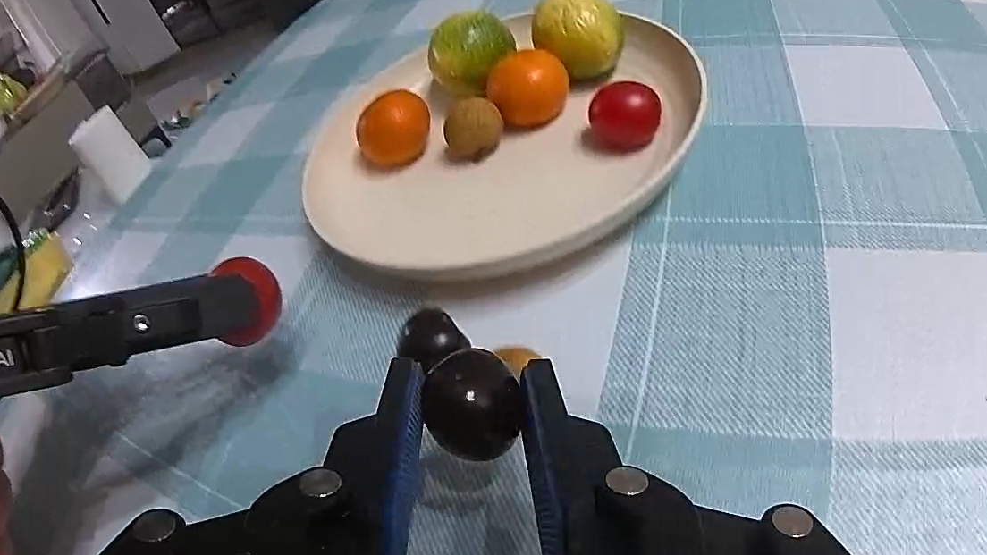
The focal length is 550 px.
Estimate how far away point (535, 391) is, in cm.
11.0
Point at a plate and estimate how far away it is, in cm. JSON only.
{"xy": [544, 197], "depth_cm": 23.5}
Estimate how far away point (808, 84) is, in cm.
23.1
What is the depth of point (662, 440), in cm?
15.0
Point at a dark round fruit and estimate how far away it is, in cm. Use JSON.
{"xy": [475, 407], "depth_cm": 11.8}
